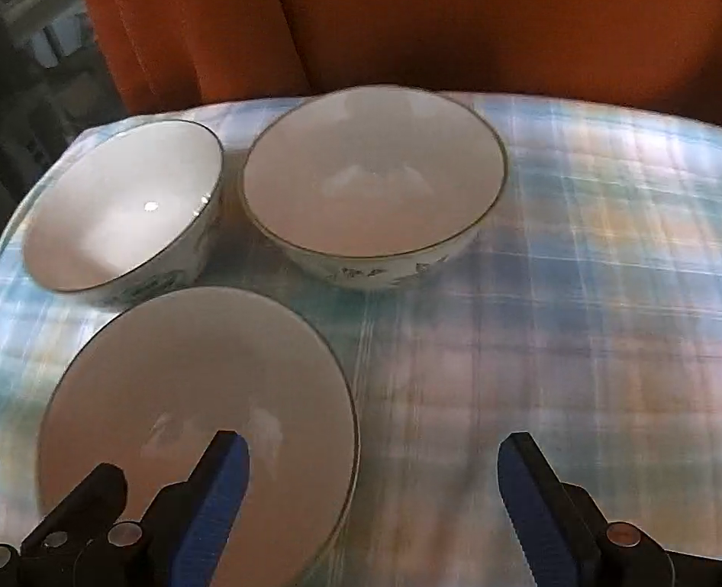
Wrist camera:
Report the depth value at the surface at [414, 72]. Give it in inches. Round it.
Around 14 inches.
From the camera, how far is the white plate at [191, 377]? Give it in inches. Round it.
The depth is 7 inches.
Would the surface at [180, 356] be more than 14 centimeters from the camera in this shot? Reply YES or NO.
YES
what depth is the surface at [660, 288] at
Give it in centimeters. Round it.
Roughly 24 centimeters from the viewpoint.
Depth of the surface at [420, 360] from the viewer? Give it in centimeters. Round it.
23 centimeters.
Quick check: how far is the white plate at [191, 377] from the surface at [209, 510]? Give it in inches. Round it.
Looks like 4 inches.
